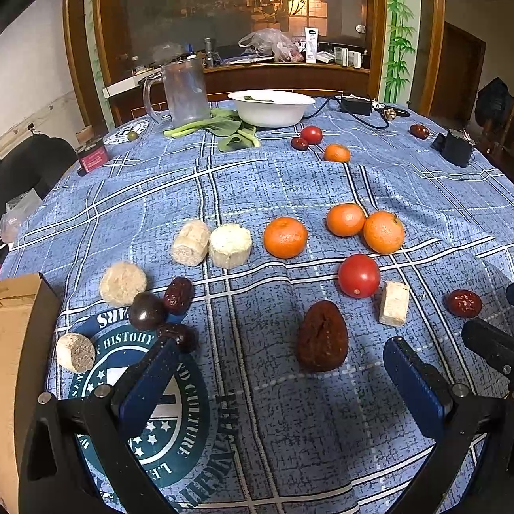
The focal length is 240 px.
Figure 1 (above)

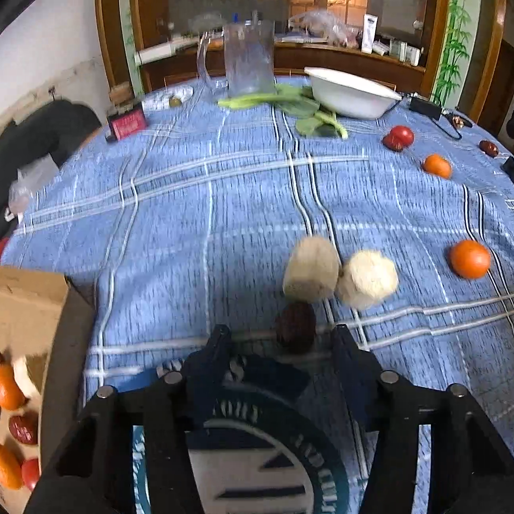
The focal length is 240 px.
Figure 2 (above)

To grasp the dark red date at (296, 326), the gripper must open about 2 centimeters.
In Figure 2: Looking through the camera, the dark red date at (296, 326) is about 12 centimeters away.
